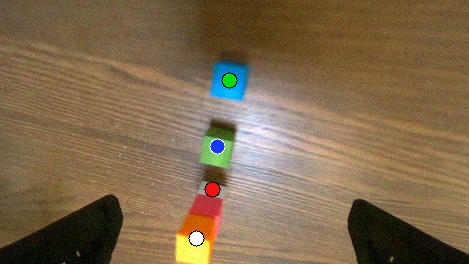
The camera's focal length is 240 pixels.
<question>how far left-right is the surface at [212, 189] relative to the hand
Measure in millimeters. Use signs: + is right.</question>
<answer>-23</answer>
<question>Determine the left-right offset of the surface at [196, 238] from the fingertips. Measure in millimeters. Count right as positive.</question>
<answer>-29</answer>
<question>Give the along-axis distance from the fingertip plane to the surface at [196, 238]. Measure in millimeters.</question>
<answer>49</answer>
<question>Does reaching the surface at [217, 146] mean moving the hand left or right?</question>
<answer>left</answer>
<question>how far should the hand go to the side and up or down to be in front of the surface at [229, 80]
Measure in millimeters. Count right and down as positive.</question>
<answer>(-6, -22)</answer>
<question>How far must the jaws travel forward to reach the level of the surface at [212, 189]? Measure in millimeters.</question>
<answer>114</answer>
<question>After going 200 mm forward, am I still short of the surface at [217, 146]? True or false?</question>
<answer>false</answer>
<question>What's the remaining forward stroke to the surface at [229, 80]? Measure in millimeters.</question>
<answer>114</answer>
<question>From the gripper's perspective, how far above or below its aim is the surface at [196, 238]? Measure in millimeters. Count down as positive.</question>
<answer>82</answer>
